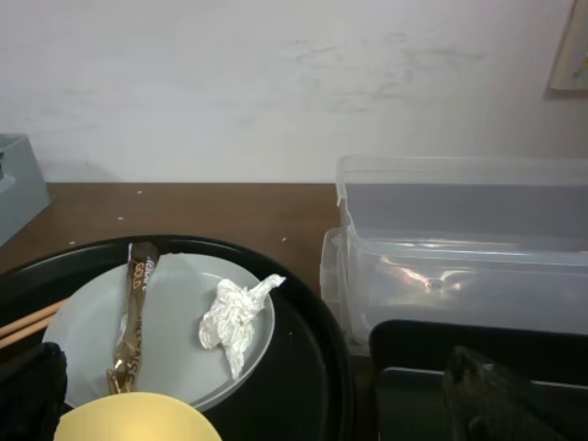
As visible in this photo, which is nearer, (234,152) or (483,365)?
(483,365)

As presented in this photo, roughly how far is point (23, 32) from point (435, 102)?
59.4 cm

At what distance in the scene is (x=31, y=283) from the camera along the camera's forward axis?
15.01 inches

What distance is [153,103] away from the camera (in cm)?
57.5

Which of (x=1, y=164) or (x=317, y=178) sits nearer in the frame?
(x=1, y=164)

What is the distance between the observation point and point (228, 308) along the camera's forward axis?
1.176 feet

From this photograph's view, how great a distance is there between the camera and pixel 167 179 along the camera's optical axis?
0.636 meters

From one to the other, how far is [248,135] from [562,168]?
390 mm

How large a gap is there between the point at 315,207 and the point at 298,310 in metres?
0.233

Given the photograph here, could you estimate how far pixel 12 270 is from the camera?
376 mm

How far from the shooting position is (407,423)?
279 mm

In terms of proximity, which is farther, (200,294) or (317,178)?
(317,178)

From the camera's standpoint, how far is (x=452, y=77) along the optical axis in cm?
56.6

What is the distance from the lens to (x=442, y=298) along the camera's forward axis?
0.303 meters

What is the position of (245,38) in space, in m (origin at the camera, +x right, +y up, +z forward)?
(-0.067, 0.248, 0.535)

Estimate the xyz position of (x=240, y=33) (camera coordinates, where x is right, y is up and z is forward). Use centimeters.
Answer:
(-7.3, 25.4, 53.3)

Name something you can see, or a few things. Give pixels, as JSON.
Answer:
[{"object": "bowl", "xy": [140, 424]}]

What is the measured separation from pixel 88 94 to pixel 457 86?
1.749 ft
